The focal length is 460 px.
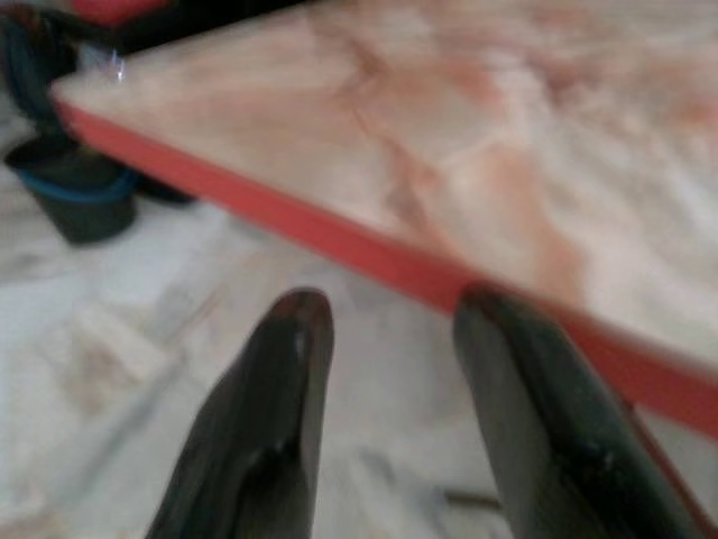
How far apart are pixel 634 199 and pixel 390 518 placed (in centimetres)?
77.9

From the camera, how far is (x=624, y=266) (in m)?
0.113

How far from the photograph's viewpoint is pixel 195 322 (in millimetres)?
1089

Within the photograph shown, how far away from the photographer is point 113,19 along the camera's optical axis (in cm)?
77.1

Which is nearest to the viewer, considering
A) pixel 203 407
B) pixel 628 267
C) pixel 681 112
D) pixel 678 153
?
pixel 203 407

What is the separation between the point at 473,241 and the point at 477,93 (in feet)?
0.351

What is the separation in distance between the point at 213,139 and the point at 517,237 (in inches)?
4.96

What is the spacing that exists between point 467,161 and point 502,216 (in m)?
0.032

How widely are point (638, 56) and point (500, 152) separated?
142mm

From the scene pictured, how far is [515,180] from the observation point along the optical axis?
14.4 cm

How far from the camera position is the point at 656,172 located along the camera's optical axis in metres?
0.146

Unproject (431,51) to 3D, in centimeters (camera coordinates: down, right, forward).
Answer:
(-12.2, 4.1, 25.8)

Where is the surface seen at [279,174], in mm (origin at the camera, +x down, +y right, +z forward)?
(-31, -27, 154)

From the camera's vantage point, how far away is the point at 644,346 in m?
0.094

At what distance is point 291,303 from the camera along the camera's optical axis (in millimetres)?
84

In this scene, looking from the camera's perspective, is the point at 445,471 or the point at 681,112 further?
the point at 445,471

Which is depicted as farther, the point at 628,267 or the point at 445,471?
the point at 445,471

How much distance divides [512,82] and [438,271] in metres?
0.136

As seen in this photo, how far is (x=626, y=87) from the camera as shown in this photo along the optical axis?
0.202 m

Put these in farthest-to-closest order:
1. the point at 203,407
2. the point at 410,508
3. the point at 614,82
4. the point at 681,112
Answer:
the point at 410,508, the point at 614,82, the point at 681,112, the point at 203,407

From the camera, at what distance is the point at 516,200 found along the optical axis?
13.6 centimetres

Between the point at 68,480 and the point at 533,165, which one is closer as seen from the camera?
the point at 533,165

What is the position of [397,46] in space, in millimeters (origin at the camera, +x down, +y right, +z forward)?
(-130, 22, 269)
